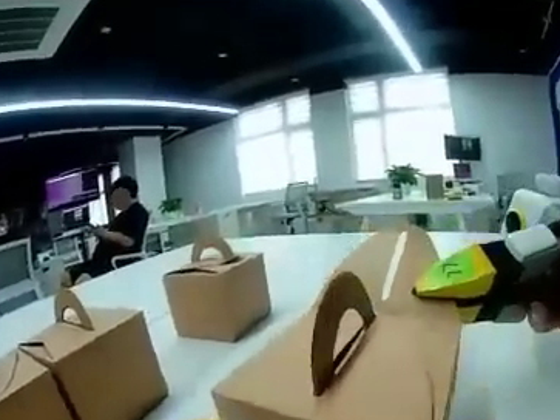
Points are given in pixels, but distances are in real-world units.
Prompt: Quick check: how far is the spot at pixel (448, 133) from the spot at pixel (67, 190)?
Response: 15.5 feet

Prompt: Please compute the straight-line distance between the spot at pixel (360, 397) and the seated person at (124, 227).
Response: 8.5 feet

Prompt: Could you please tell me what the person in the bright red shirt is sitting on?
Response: A chair, though the shirt is dark, not red.

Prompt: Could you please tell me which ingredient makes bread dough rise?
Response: Yeast

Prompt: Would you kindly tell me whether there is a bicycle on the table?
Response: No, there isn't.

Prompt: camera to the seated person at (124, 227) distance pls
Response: 7.7 feet

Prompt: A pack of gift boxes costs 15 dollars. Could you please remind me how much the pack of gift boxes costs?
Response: The pack of gift boxes costs 15 dollars.

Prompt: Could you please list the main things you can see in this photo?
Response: Cardboard boxes, table, person, windows, plants, monitors, ceiling lights

